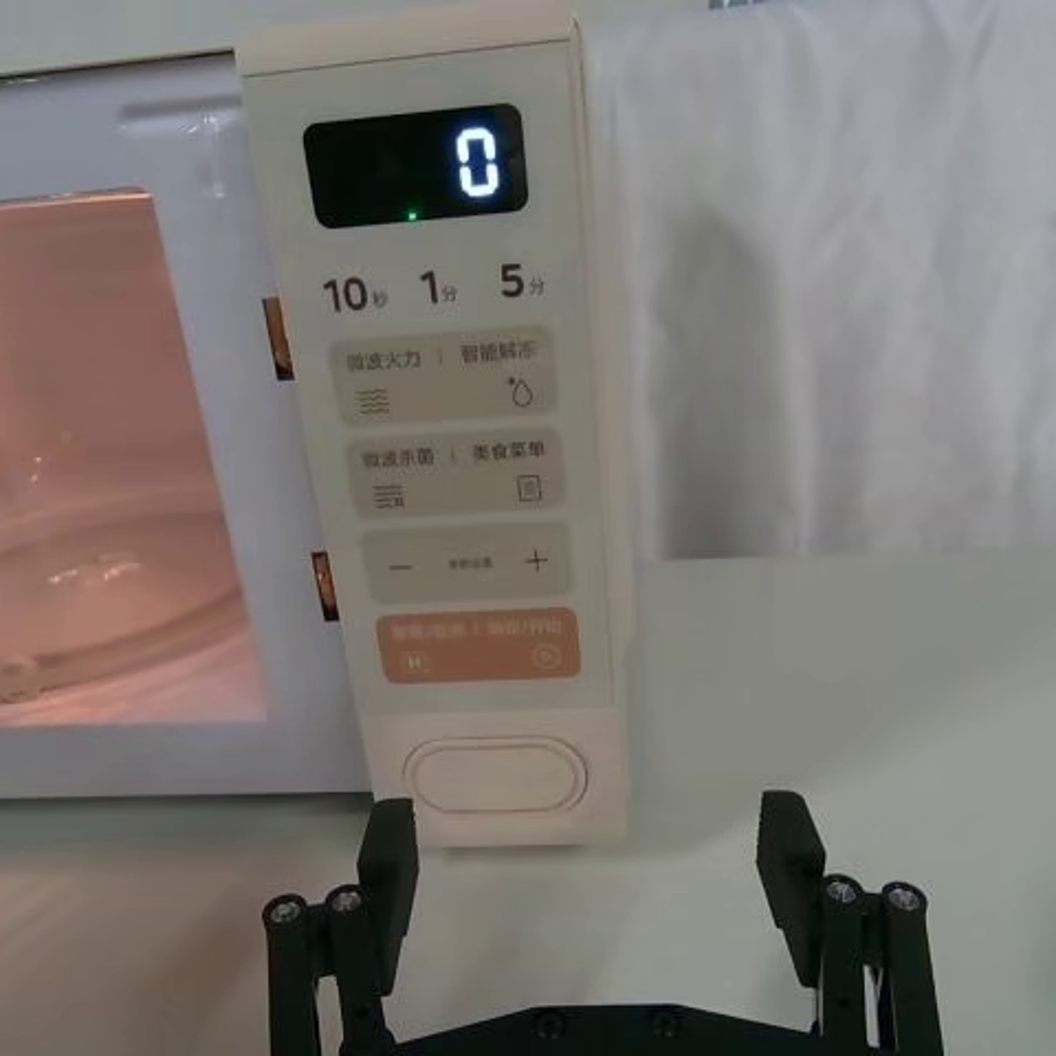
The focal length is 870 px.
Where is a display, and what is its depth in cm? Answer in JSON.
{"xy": [419, 166], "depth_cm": 20.6}
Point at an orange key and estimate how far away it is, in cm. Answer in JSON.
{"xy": [478, 643], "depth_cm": 25.3}
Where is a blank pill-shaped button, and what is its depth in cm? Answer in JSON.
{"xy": [498, 779], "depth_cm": 27.1}
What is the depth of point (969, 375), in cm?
53.2
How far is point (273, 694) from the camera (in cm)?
26.6
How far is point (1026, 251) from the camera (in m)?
0.503
